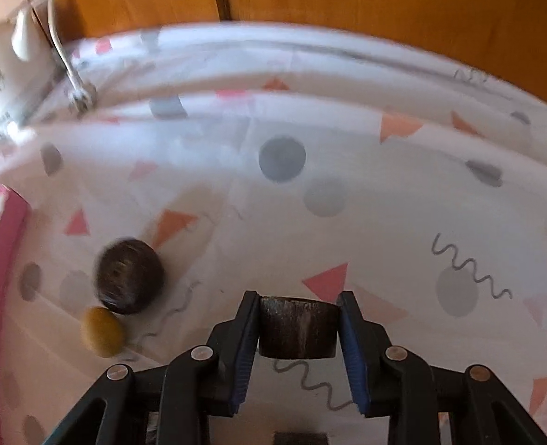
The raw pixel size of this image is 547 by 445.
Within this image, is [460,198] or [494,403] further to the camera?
[460,198]

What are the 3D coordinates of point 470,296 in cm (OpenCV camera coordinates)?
(11.5, 4.4, 13.5)

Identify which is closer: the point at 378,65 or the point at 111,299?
the point at 111,299

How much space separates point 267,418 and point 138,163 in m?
0.193

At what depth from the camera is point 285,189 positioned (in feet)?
0.583

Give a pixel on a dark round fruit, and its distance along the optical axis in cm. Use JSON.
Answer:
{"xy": [127, 275], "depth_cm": 14.0}

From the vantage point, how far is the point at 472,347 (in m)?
0.122

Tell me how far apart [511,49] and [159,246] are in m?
0.334

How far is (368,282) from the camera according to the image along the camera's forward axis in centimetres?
14.8

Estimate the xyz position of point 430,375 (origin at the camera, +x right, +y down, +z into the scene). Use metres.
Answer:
(0.041, 0.042, 0.060)

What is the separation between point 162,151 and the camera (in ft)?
0.650

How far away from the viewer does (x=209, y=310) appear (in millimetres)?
150

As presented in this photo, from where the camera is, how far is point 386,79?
0.198 metres

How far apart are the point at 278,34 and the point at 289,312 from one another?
0.800 ft

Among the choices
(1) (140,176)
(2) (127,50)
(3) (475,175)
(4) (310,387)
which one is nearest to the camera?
(4) (310,387)

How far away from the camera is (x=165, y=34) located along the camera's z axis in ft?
0.839

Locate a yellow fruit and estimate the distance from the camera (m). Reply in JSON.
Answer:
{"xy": [101, 331], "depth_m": 0.127}

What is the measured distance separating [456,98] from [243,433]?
0.283 meters

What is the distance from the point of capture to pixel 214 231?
0.171m
